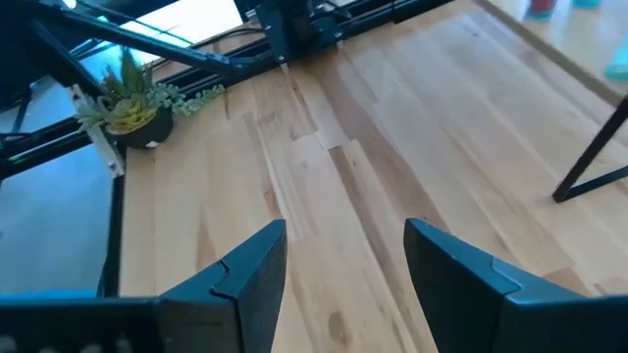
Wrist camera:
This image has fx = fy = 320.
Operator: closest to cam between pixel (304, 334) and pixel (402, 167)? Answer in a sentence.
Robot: That would be pixel (304, 334).
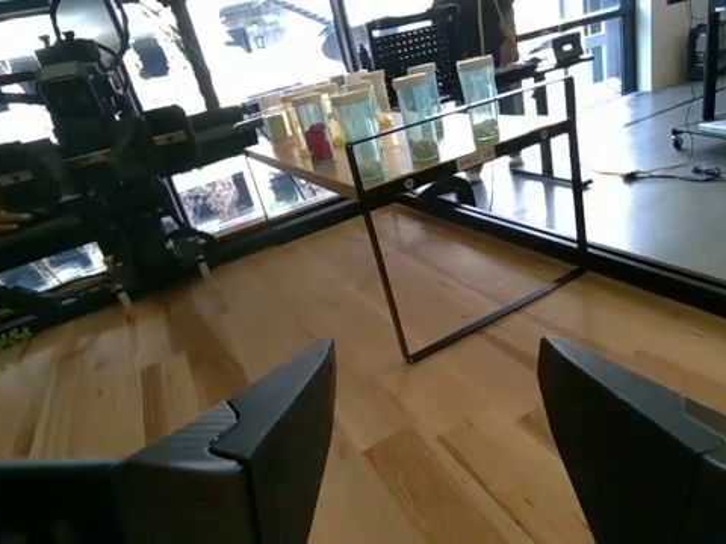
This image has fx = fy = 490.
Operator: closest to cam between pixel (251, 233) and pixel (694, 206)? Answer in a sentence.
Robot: That would be pixel (251, 233).
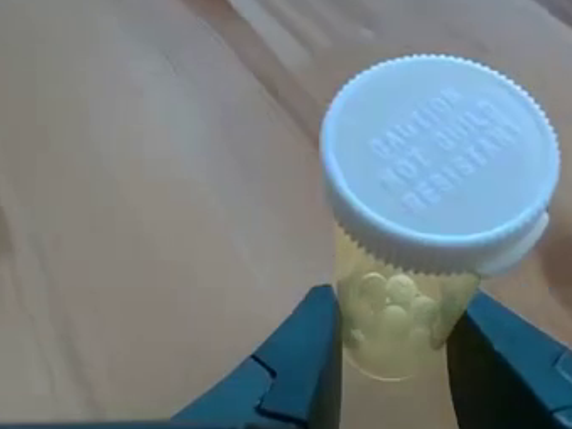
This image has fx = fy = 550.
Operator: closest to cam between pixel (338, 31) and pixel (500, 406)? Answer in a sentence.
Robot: That would be pixel (500, 406).
